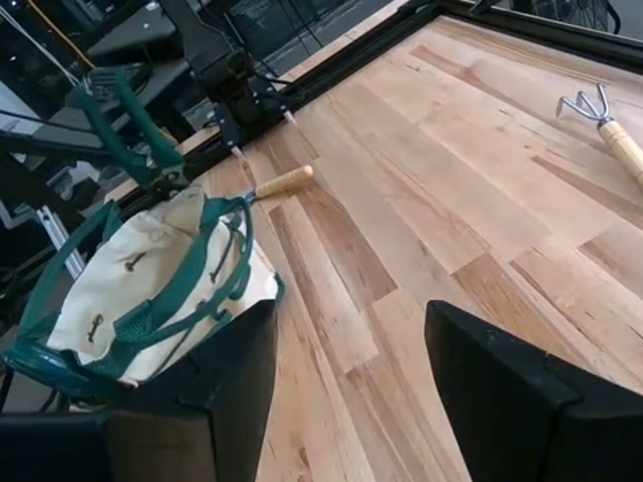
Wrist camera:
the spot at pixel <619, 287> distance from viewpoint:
310 mm
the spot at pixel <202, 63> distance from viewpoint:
664 mm
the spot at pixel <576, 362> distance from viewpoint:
291 mm
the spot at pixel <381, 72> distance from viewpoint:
696 mm
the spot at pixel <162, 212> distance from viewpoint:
420 mm
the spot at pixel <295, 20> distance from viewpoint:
3389 mm
